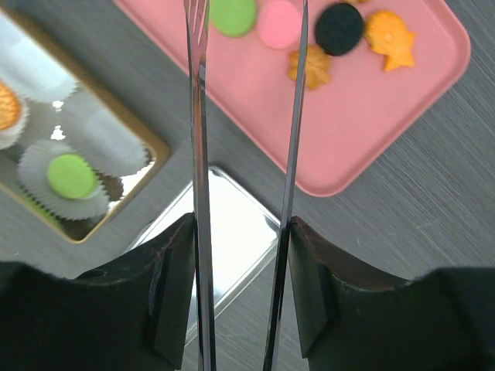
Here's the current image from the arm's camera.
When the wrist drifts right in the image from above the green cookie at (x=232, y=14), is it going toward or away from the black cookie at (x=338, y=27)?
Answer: toward
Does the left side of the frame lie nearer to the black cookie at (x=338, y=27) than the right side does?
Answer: no
